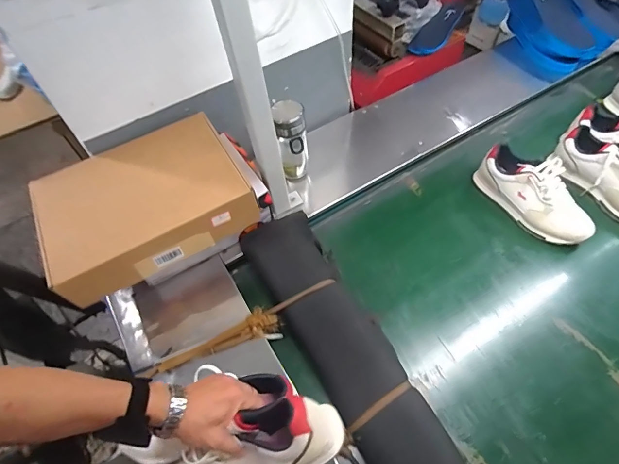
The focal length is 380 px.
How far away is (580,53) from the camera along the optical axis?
1132 mm

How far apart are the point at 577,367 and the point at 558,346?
0.044 m

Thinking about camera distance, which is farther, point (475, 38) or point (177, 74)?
point (475, 38)

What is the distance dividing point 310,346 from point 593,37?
46.91 inches

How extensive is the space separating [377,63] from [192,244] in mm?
832

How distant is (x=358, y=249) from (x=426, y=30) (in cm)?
77.9

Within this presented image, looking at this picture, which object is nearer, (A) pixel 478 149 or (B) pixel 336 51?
(B) pixel 336 51

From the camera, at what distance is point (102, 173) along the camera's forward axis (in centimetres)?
70.6

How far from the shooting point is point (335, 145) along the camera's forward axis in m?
1.079

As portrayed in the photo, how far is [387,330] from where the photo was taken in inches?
30.51

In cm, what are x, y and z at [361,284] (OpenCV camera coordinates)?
(11.3, 11.4, 82.1)

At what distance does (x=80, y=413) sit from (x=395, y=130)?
97.5 cm

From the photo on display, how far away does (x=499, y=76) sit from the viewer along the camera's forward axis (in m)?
1.103

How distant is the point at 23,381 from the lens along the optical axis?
0.386 m

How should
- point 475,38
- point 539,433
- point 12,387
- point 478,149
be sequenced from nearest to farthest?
point 12,387 < point 539,433 < point 478,149 < point 475,38

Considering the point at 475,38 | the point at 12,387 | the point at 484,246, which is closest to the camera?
the point at 12,387

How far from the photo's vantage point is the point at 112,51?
2.162ft

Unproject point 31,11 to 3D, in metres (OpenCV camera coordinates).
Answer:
(-0.402, -0.319, 0.550)

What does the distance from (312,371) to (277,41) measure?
0.686 meters

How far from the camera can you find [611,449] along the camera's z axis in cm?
63.6

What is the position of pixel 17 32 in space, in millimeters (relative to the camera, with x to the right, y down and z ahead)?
(-437, -299, 569)

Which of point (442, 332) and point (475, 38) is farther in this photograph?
point (475, 38)

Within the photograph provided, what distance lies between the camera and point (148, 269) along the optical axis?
675 mm
